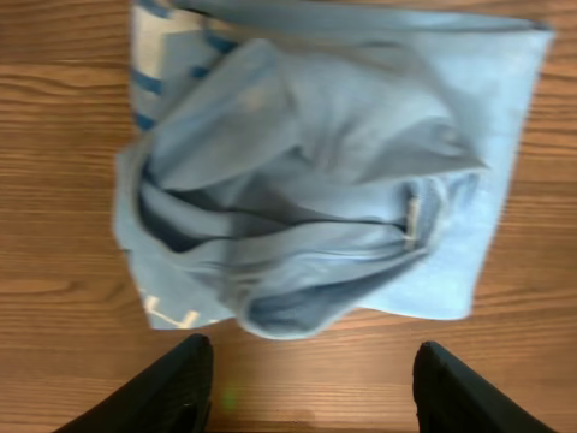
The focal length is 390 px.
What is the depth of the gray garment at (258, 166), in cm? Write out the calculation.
Real span ≈ 21.9 cm
Endpoints: (119, 156), (506, 186)
Span in pixels = √((506 − 119)² + (186 − 156)²) = 388 px
Distance from the camera = focal length × real span / span in pixels = 390 × 21.9 / 388 = 22.0 cm
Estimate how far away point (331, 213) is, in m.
0.23
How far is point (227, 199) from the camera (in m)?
0.21
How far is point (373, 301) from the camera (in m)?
0.28
